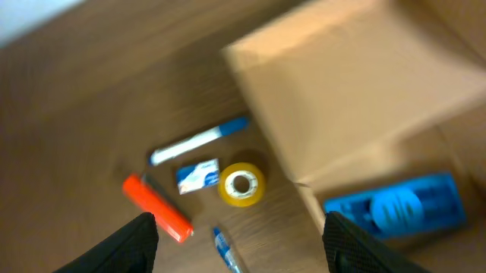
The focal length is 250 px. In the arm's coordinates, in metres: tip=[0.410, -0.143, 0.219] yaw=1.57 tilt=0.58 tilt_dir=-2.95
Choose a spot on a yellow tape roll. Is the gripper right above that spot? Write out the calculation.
Yellow tape roll: at (240, 198)
Where the gripper would land: (263, 184)
Gap right in the image ~ -0.028 m
Gap up in the image ~ -0.017 m
Image right, in the arm's axes = (cos(yaw), sin(yaw)) = (cos(1.57), sin(1.57)) = (0.001, 1.000)
Image up, in the arm's axes = (-sin(yaw), cos(yaw)) = (-1.000, 0.001)
Move = gap right * image right + gap up * image up = -0.028 * (0.001, 1.000) + (-0.017) * (-1.000, 0.001) = (0.017, -0.028) m
Target = tip + move = (0.410, -0.143) + (0.017, -0.028) = (0.427, -0.171) m
Length of the move = sqrt(0.017**2 + (-0.028)**2) = 0.033 m
Lined up (within 0.02 m)? 0.033 >= 0.02, so no
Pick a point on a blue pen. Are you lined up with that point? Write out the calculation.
Blue pen: at (226, 254)
Where the gripper would land: (263, 184)
Gap right in the image ~ -0.047 m
Gap up in the image ~ -0.090 m
Image right, in the arm's axes = (cos(yaw), sin(yaw)) = (cos(1.57), sin(1.57)) = (0.001, 1.000)
Image up, in the arm's axes = (-sin(yaw), cos(yaw)) = (-1.000, 0.001)
Move = gap right * image right + gap up * image up = -0.047 * (0.001, 1.000) + (-0.090) * (-1.000, 0.001) = (0.090, -0.047) m
Target = tip + move = (0.410, -0.143) + (0.090, -0.047) = (0.500, -0.190) m
Length of the move = sqrt(0.090**2 + (-0.047)**2) = 0.102 m
Lined up (within 0.02 m)? 0.102 >= 0.02, so no
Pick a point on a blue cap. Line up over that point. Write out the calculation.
Blue cap: at (235, 125)
Where the gripper would land: (263, 184)
Gap right in the image ~ -0.036 m
Gap up in the image ~ 0.075 m
Image right, in the arm's axes = (cos(yaw), sin(yaw)) = (cos(1.57), sin(1.57)) = (0.001, 1.000)
Image up, in the arm's axes = (-sin(yaw), cos(yaw)) = (-1.000, 0.001)
Move = gap right * image right + gap up * image up = -0.036 * (0.001, 1.000) + 0.075 * (-1.000, 0.001) = (-0.075, -0.036) m
Target = tip + move = (0.410, -0.143) + (-0.075, -0.036) = (0.335, -0.179) m
Length of the move = sqrt((-0.075)**2 + (-0.036)**2) = 0.083 m
Already lined up (within 0.02 m)? 0.083 >= 0.02, so no
